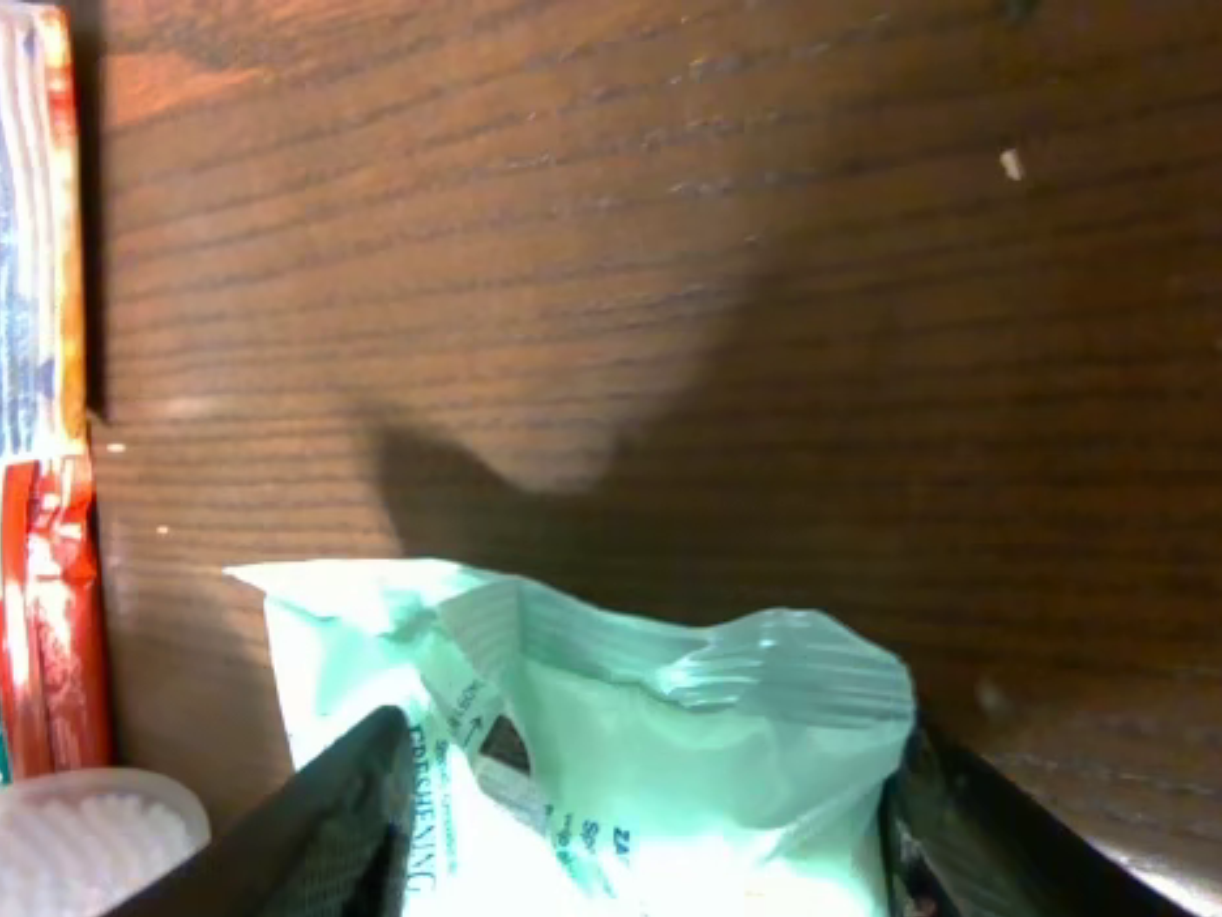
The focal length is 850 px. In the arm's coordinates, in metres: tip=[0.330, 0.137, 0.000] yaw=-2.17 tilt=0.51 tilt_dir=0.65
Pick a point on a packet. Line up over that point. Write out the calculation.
Packet: at (667, 819)
Spot straight below the gripper: (630, 777)
Gap right in the picture ≈ 0.007 m
Gap up in the picture ≈ 0.001 m
Picture right, in the arm's axes = (cos(yaw), sin(yaw)) = (cos(-2.17), sin(-2.17)) = (-0.564, -0.826)
Picture up, in the arm's axes = (-sin(yaw), cos(yaw)) = (0.826, -0.564)
Move = gap right × picture right + gap up × picture up = 0.007 × (-0.564, -0.826) + 0.001 × (0.826, -0.564) = (-0.003, -0.006) m
Goal = tip + move = (0.330, 0.137) + (-0.003, -0.006) = (0.327, 0.131) m
Length of the move = √((-0.003)² + (-0.006)²) = 0.007 m
Lined up before the move (within 0.02 m)? 0.007 < 0.02, so yes
